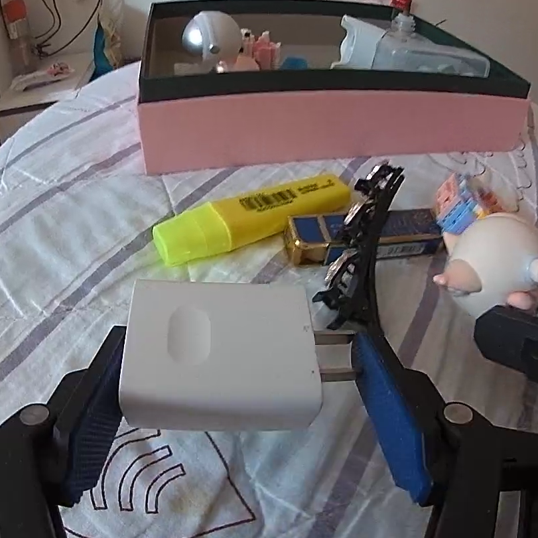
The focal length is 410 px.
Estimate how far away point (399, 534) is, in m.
0.092
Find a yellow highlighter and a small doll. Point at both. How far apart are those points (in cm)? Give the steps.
Yellow highlighter: at (212, 229), depth ≈ 18.0 cm
Small doll: at (511, 261), depth ≈ 11.2 cm
Offset across the image ≈ 10.1 cm
Depth offset = 18.0 - 11.2 = 6.8 cm
Total distance = sqrt(offset across the image^2 + depth offset^2) = sqrt(10.1^2 + 6.8^2) = 12.2 cm
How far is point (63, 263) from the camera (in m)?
0.179
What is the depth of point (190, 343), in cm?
9.5
